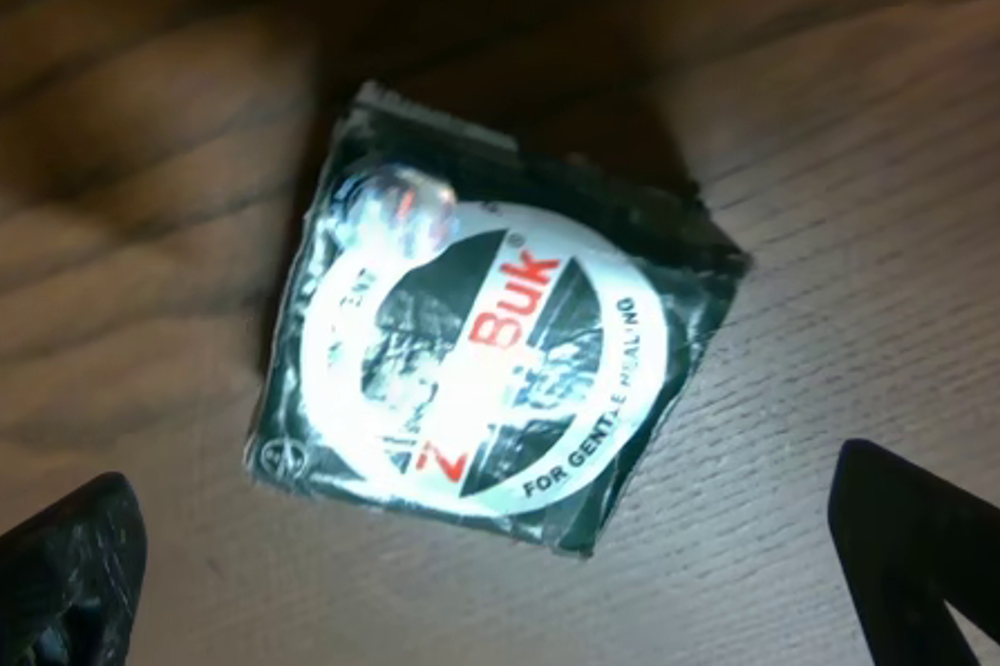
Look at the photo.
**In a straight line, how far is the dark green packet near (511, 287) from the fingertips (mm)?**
33 mm

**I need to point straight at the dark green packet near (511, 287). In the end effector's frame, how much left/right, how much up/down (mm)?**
right by 6 mm and up by 25 mm

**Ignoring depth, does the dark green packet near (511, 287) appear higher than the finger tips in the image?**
yes

